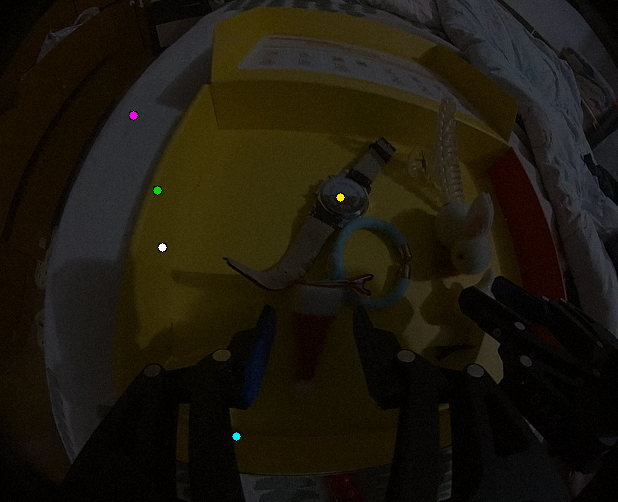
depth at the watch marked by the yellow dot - 16.7 cm
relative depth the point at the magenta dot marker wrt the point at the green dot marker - 7.9 cm
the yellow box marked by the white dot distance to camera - 12.6 cm
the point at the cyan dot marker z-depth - 10.9 cm
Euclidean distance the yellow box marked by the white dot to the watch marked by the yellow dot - 12.4 cm
